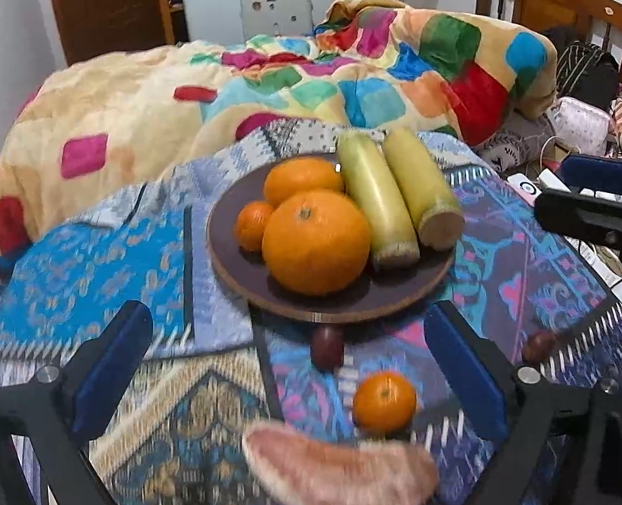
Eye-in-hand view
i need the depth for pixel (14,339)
0.194m.
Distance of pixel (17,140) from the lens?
0.440m.
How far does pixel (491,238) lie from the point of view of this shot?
0.258m.
